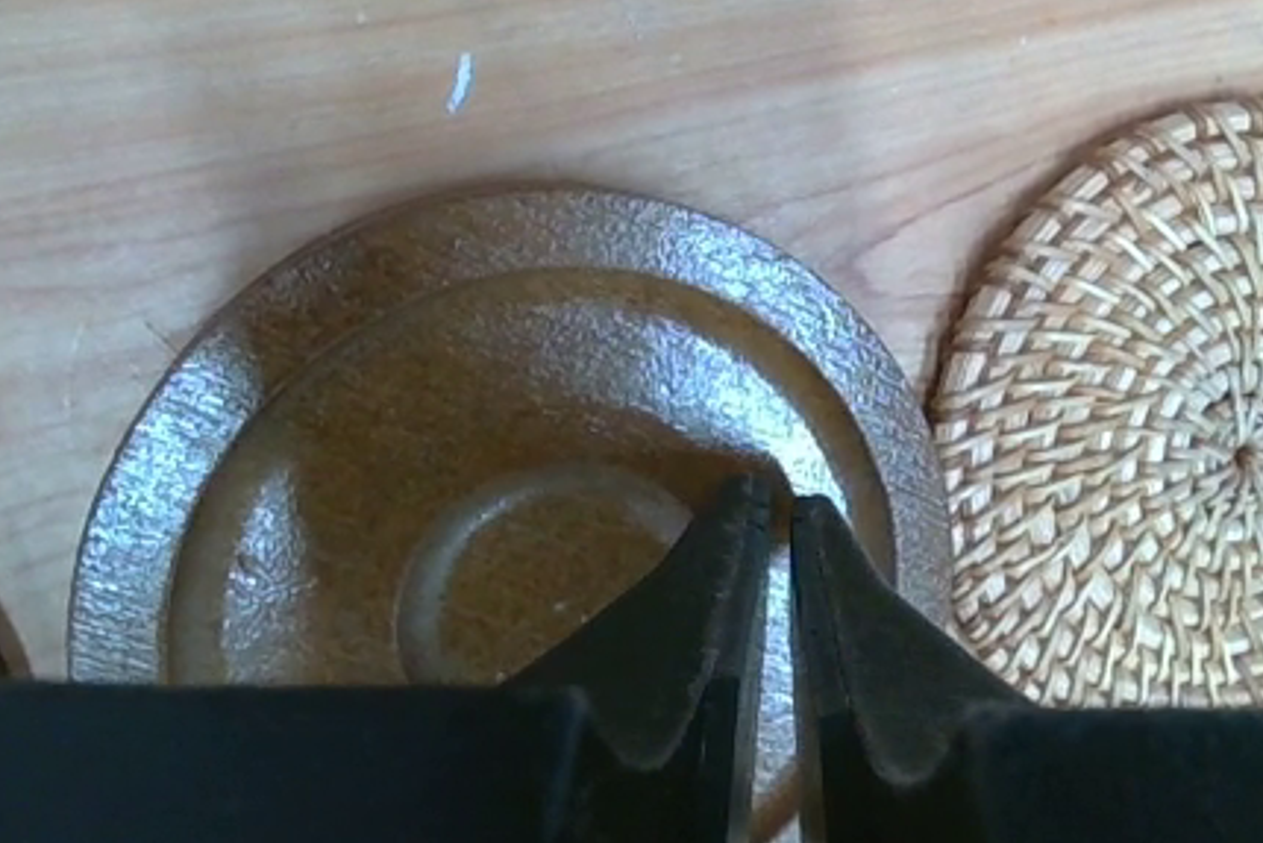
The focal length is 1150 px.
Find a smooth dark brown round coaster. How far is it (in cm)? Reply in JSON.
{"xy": [480, 398], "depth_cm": 14.0}
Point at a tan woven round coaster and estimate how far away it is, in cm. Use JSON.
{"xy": [1211, 406], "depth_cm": 18.2}
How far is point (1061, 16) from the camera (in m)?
0.163
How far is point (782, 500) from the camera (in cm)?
15.3
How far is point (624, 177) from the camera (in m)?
0.147
